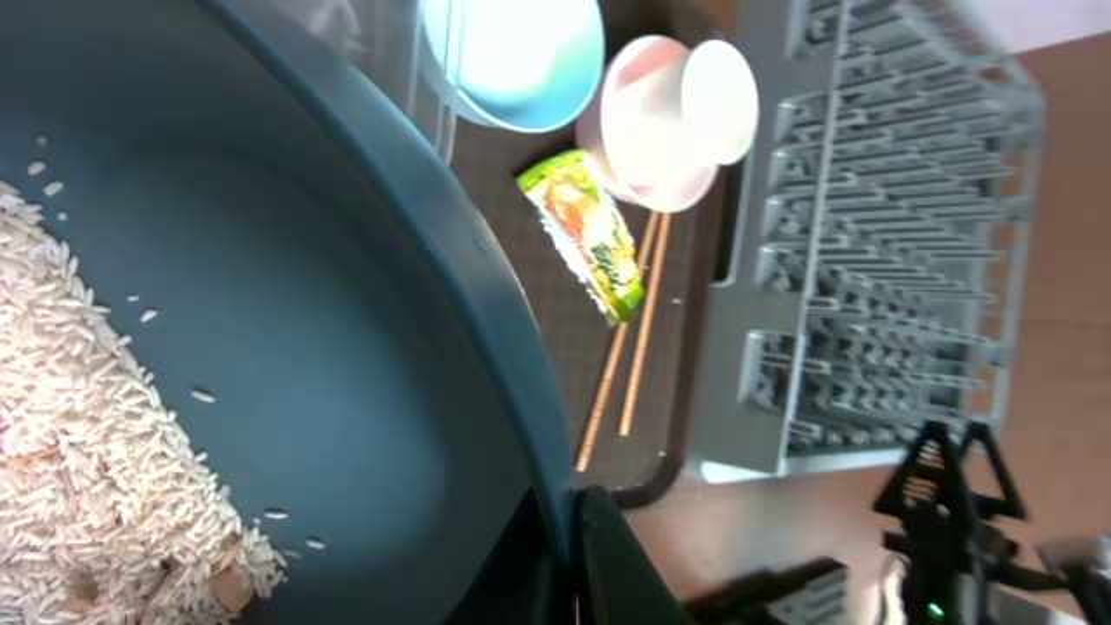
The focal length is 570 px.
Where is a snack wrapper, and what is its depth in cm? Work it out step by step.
Location: (584, 223)
Endpoints: (562, 254), (622, 218)
Size in pixels = sqrt((622 - 562)^2 + (254 - 218)^2) = 70 px
Real size ≈ 5.2 cm
Distance from the camera = focal length * real size / size in pixels = 570 * 5.2 / 70 = 42.3 cm
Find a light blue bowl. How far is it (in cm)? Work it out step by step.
Location: (514, 58)
Endpoints: (426, 66), (601, 66)
Size in pixels = 601 - 426 = 175 px
Real size ≈ 10.8 cm
Distance from the camera = focal length * real size / size in pixels = 570 * 10.8 / 175 = 35.2 cm
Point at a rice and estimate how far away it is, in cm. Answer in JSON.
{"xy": [122, 523], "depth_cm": 13.6}
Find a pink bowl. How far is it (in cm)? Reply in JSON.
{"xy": [653, 51], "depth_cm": 39.2}
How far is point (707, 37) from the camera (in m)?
0.481
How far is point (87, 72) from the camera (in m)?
0.105
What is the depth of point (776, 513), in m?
0.610
